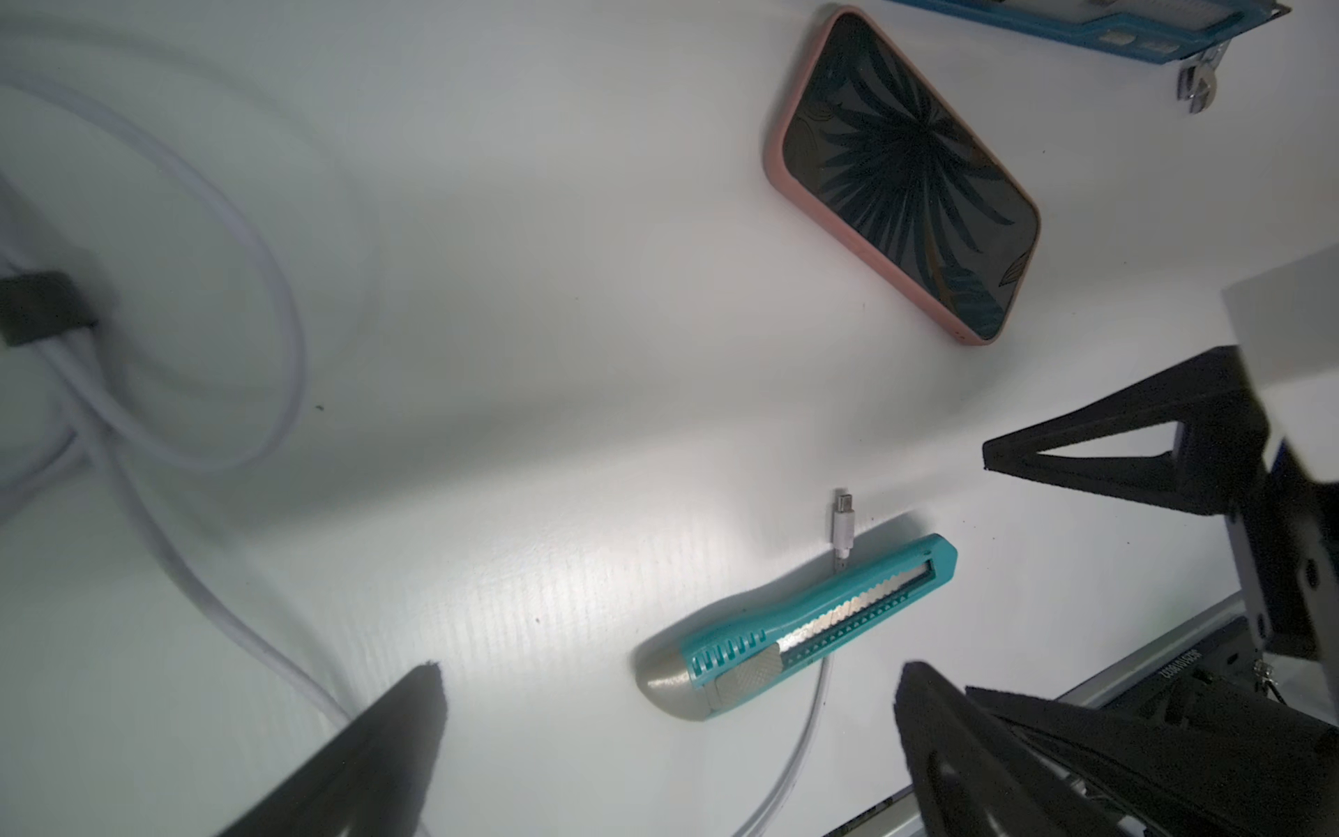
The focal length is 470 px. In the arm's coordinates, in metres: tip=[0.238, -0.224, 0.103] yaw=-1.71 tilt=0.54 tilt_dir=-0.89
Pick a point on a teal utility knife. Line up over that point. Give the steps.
Teal utility knife: at (732, 660)
Going straight down, the gripper lands at: (579, 539)
Offset right in the image ≈ 0.059 m
Offset up in the image ≈ -0.051 m
Image right, in the arm's axes = (cos(yaw), sin(yaw)) = (cos(-1.71), sin(-1.71)) = (-0.139, -0.990)
Image up, in the arm's axes = (-sin(yaw), cos(yaw)) = (0.990, -0.139)
Move = offset right · image right + offset up · image up = 0.059 · (-0.139, -0.990) + (-0.051) · (0.990, -0.139) = (-0.059, -0.051) m
New position = tip + move = (0.238, -0.224) + (-0.059, -0.051) = (0.179, -0.275) m
Distance to move = √((-0.059)² + (-0.051)²) = 0.078 m
Lined up to begin with (within 0.02 m)? 0.078 ≥ 0.02, so no
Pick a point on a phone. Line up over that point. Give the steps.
Phone: at (872, 158)
Going straight down, the gripper lands at: (579, 539)
Offset right in the image ≈ 0.123 m
Offset up in the image ≈ 0.141 m
Image right, in the arm's axes = (cos(yaw), sin(yaw)) = (cos(-1.71), sin(-1.71)) = (-0.139, -0.990)
Image up, in the arm's axes = (-sin(yaw), cos(yaw)) = (0.990, -0.139)
Move = offset right · image right + offset up · image up = 0.123 · (-0.139, -0.990) + 0.141 · (0.990, -0.139) = (0.122, -0.141) m
New position = tip + move = (0.238, -0.224) + (0.122, -0.141) = (0.360, -0.365) m
Distance to move = √(0.122² + (-0.141)²) = 0.186 m
Lined up to begin with (within 0.02 m)? 0.186 ≥ 0.02, so no
